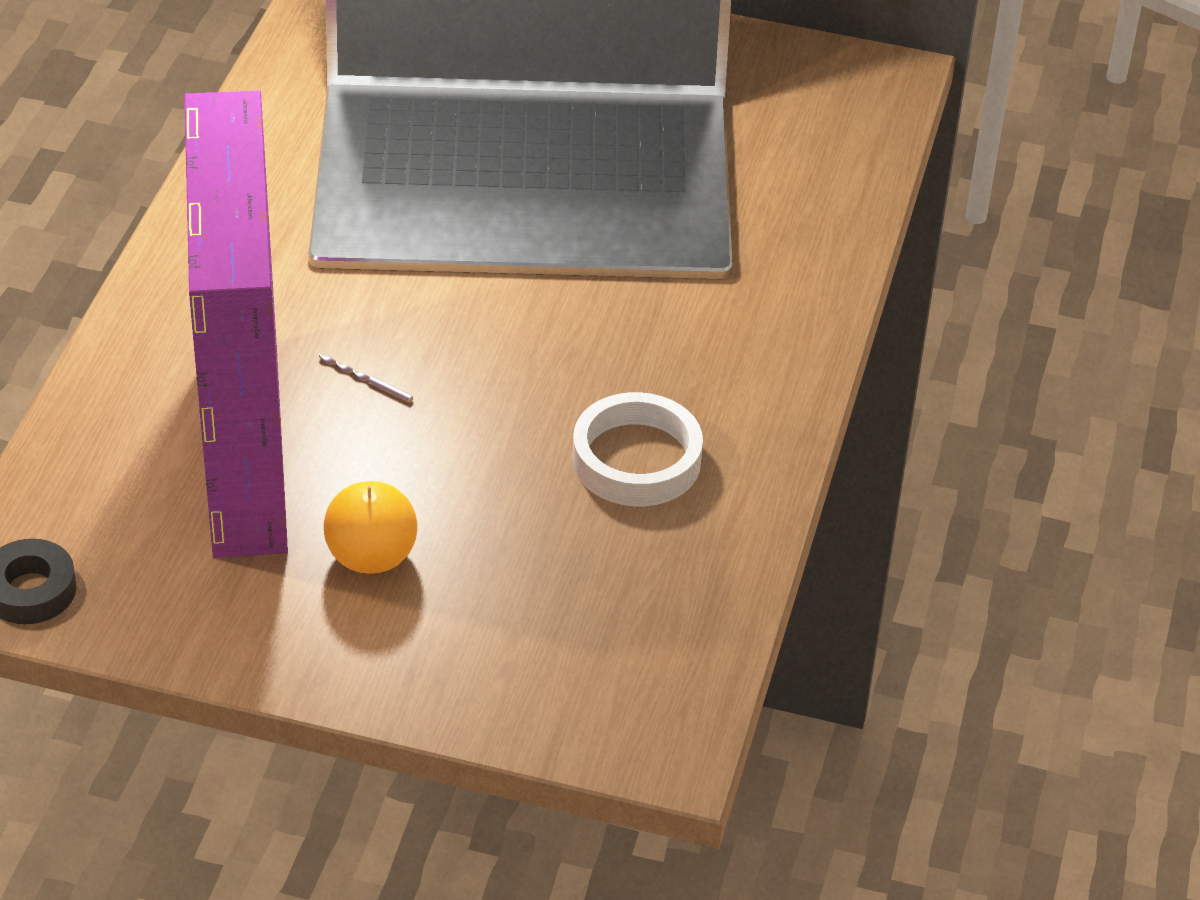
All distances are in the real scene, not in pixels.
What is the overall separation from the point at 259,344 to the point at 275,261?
380 millimetres

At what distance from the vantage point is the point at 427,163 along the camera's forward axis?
236.9 centimetres

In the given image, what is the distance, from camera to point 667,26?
241.1cm

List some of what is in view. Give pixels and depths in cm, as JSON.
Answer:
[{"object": "laptop", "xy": [525, 138], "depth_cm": 239.7}]

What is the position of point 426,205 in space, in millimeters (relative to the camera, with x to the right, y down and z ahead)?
(-140, -198, 2333)

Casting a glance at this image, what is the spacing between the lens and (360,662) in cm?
200.5

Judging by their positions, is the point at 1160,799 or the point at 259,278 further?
the point at 1160,799

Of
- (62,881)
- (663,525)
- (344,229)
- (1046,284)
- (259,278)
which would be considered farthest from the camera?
(1046,284)

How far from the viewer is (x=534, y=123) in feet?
7.91

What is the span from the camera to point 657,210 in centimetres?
233.8

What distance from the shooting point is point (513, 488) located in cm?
212.8

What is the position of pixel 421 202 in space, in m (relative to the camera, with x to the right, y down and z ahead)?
(-0.145, -0.201, 2.335)

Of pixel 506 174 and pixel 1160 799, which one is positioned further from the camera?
pixel 1160 799

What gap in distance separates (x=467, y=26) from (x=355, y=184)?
0.17 metres

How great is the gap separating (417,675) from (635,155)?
578mm

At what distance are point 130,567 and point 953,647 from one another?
141.1 centimetres

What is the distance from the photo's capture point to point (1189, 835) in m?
3.08

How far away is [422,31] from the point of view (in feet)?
7.92
